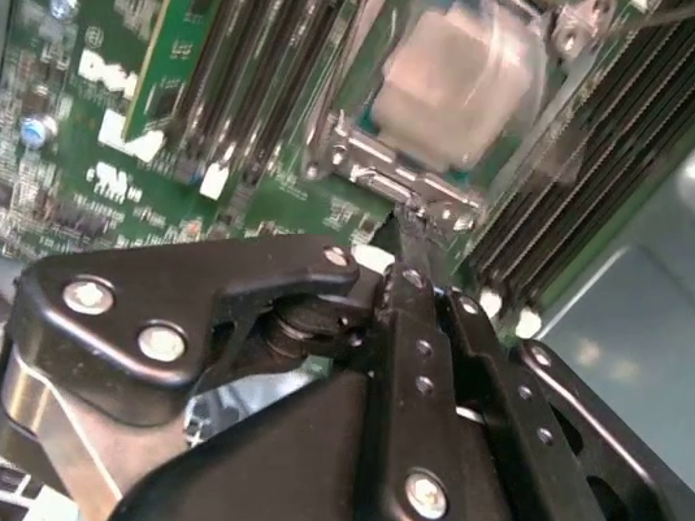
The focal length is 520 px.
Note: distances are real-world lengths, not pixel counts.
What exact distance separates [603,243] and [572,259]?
0.54 inches

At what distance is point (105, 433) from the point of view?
65mm

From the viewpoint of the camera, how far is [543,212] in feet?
0.647

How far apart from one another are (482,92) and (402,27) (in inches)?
1.31

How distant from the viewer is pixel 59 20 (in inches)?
6.68

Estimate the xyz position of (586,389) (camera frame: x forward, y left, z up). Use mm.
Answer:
(108, -52, -28)

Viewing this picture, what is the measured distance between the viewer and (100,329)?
66 millimetres

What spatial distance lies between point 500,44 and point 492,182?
1.94 inches

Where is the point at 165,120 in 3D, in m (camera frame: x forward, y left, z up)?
(0.171, 0.059, 0.046)

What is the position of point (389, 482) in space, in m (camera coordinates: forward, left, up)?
(0.060, -0.005, -0.026)

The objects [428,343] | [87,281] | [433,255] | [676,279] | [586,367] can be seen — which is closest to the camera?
[87,281]

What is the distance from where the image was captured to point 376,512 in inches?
2.29

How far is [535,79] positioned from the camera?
170mm

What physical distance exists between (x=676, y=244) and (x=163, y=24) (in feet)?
0.581

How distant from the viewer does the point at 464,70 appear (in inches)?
6.53

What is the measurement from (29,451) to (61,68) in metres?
0.145

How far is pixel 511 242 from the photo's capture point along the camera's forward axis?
0.204 metres

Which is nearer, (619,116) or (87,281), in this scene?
(87,281)

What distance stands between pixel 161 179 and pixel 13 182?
56 millimetres

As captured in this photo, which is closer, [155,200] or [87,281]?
[87,281]

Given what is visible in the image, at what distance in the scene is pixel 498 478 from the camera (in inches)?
3.08

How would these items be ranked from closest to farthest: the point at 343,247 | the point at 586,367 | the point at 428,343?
1. the point at 428,343
2. the point at 343,247
3. the point at 586,367
